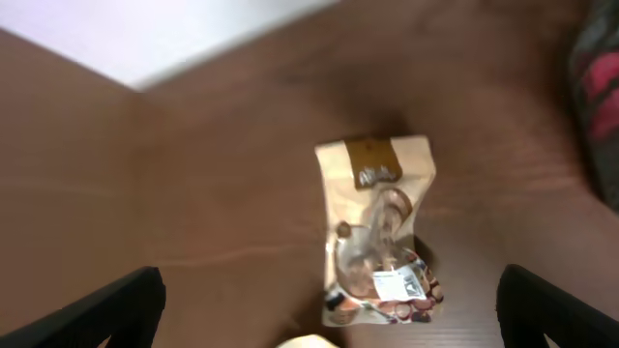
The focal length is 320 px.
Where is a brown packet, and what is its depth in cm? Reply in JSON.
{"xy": [381, 283], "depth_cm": 34.7}
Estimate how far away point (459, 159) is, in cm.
38.6
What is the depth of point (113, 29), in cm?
47.2
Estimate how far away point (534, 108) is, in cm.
36.6
